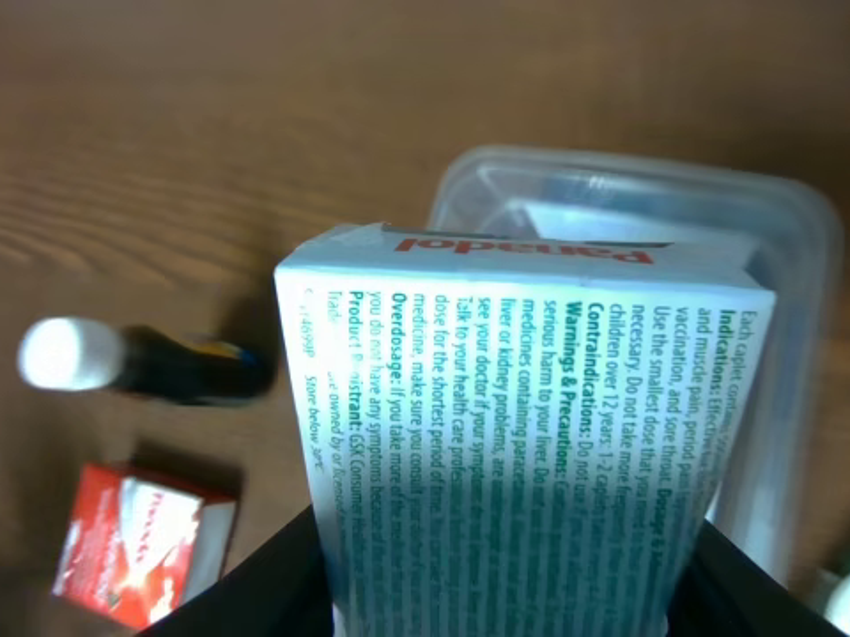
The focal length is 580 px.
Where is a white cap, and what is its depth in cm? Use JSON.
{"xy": [73, 351], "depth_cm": 23.2}
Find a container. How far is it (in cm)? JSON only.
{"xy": [517, 193], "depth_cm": 21.5}
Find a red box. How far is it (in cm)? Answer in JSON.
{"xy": [153, 524], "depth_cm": 30.3}
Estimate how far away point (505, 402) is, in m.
0.063
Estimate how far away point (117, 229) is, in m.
0.388
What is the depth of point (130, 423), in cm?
35.5
